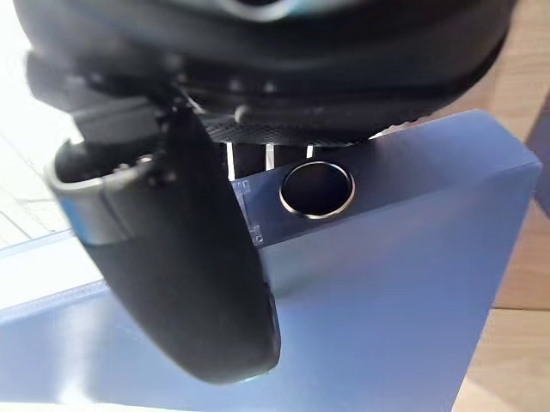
the spot at pixel (387, 240) camera depth ... 8.5 centimetres.
the spot at pixel (419, 348) distance from lens ... 13.4 centimetres.
depth difference (the spot at pixel (415, 356) farther than the spot at pixel (476, 136)) ... 5.5 centimetres.
the spot at pixel (116, 301) depth estimate ... 7.9 centimetres.
